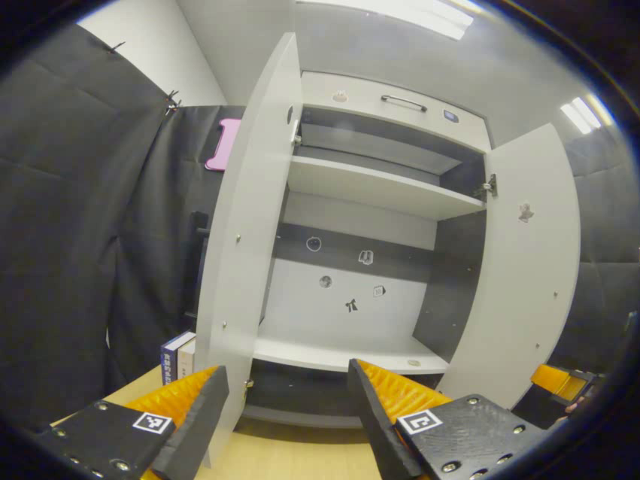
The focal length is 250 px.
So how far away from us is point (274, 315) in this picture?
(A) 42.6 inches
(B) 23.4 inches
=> (B)
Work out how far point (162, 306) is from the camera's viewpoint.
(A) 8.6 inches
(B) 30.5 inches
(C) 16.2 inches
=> (B)
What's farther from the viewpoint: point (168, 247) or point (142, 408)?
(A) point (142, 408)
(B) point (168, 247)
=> (B)
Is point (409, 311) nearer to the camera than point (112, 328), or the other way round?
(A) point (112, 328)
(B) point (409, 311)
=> (B)
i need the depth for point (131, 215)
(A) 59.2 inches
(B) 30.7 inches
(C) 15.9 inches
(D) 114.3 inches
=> (B)
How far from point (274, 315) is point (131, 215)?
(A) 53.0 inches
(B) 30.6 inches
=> (B)
